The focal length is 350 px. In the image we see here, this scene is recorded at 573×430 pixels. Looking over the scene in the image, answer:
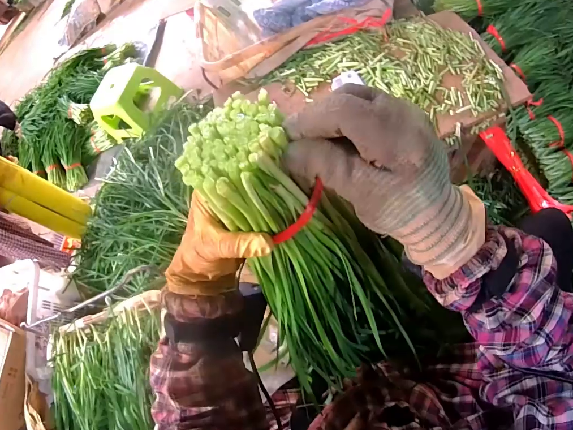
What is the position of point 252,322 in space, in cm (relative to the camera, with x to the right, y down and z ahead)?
(-3.3, 11.2, 35.2)

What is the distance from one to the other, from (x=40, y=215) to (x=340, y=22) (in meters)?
1.065

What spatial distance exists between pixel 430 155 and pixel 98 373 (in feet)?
2.483

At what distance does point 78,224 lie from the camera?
1013 millimetres

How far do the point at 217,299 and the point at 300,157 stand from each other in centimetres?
15.8

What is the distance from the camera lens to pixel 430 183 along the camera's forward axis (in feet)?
0.575

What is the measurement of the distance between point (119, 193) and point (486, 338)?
1055mm

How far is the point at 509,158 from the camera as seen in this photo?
57.5cm

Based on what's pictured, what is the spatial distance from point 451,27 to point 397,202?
2.548 ft

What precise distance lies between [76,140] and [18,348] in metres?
1.095

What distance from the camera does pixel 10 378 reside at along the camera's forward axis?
2.265 ft

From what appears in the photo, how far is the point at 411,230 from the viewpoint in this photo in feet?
0.634

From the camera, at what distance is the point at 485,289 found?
0.661 ft

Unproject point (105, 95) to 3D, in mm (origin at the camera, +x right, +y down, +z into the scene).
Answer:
(-740, -507, 1255)

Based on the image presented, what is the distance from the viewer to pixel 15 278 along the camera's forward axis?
1.040 metres

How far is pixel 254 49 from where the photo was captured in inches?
33.57

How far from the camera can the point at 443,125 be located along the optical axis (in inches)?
24.61

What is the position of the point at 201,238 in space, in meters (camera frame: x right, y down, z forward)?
(-0.064, 0.018, 0.256)
